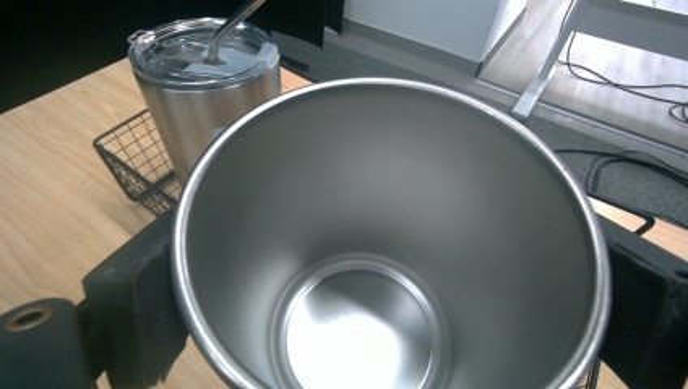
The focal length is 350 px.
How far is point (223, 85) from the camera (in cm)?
19.7
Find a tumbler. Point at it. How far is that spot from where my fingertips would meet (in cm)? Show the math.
Where the fingertips would meet: pixel (371, 214), depth ≈ 11.2 cm
Tumbler: pixel (202, 89), depth ≈ 19.5 cm
Forward = object depth − fingertip depth = 19.5 − 11.2 = 8.3 cm
Right of the fingertips ≈ -8.7 cm
Down from the fingertips ≈ -6.4 cm
Straight-line distance = √(forward² + right² + down²) = √(8.3² + (-8.7)² + (-6.4)²) = 13.6 cm
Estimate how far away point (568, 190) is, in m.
0.072
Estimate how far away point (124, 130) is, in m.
0.411
